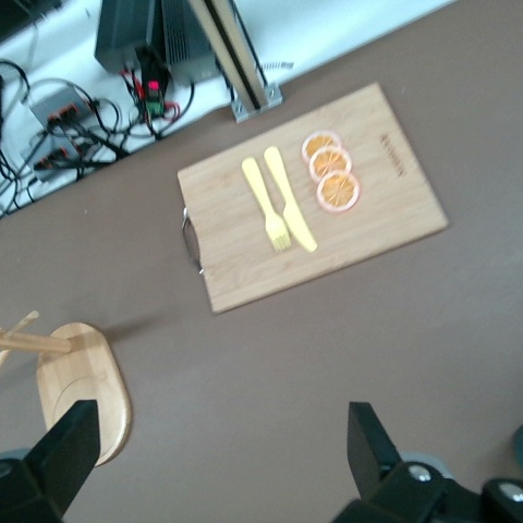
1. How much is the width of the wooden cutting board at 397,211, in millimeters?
Roughly 322 mm.
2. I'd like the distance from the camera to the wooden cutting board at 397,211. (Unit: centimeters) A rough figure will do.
About 55 cm.
